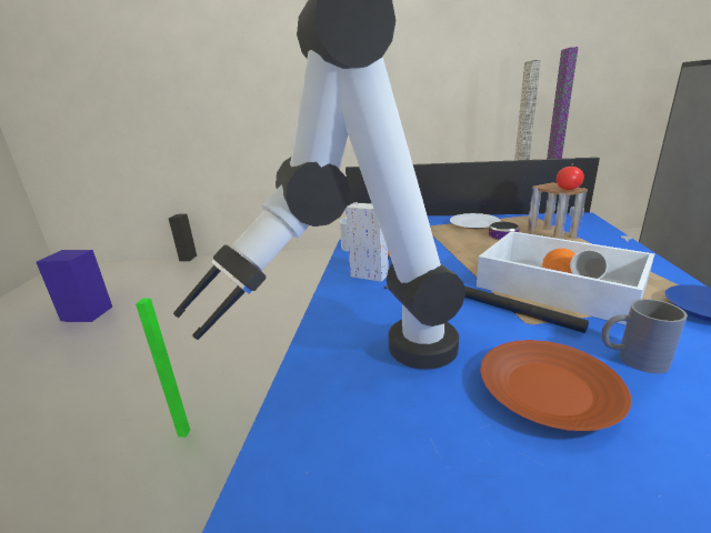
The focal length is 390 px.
Q: What distance is the cup @ (x=589, y=263) from the camera at?
A: around 87.2 cm
Q: What margin of depth does the box @ (x=366, y=243) have over the mug @ (x=648, y=334)?
A: around 34.5 cm
Q: What depth would a depth sensor at the camera report for the plate @ (x=556, y=385)?
A: around 58.5 cm
Q: Find which of pixel (x=606, y=289) and pixel (x=566, y=192) lies farther from the camera.
A: pixel (x=566, y=192)
